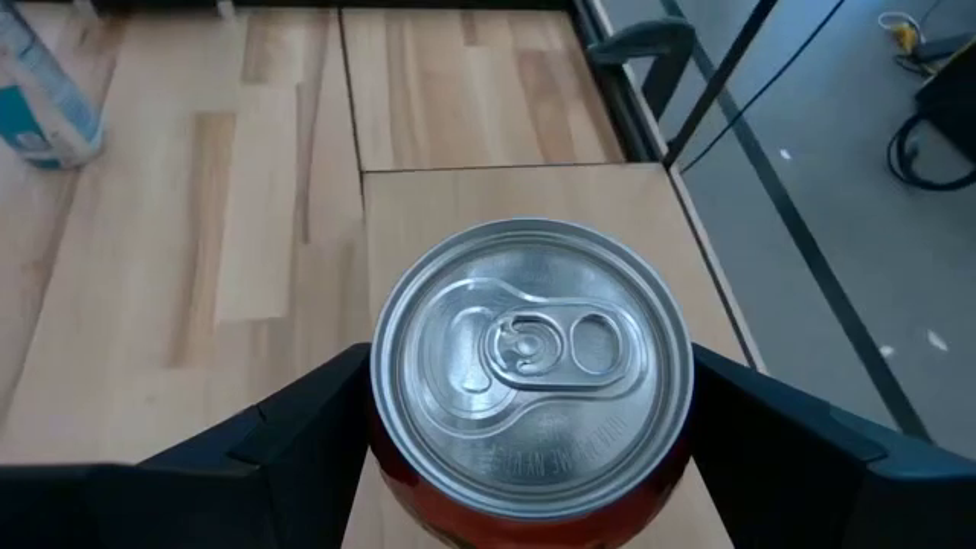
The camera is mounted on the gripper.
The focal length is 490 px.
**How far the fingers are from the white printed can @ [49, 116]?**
349mm

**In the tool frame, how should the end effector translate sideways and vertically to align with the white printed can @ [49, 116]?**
left 273mm; up 43mm

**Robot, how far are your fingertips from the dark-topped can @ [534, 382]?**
28mm

